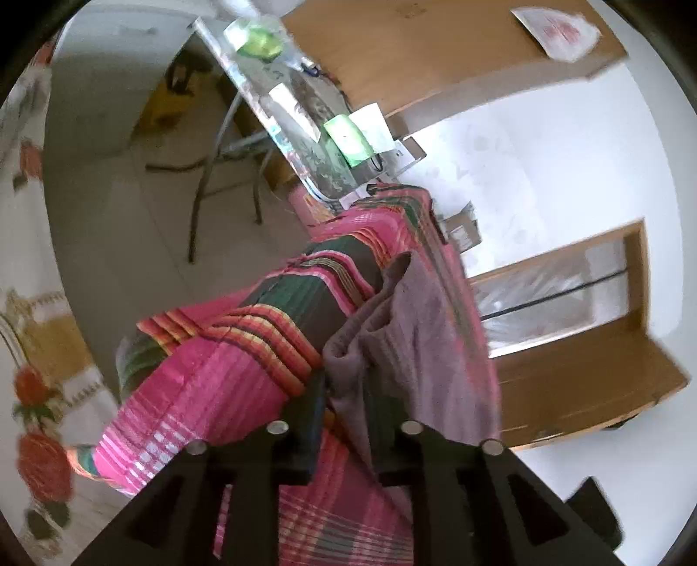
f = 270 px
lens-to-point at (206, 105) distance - 892 mm
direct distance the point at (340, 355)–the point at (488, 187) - 1562 mm
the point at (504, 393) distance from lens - 1511 mm
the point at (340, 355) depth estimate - 138 mm
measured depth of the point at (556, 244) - 1213 mm
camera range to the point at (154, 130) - 657 mm
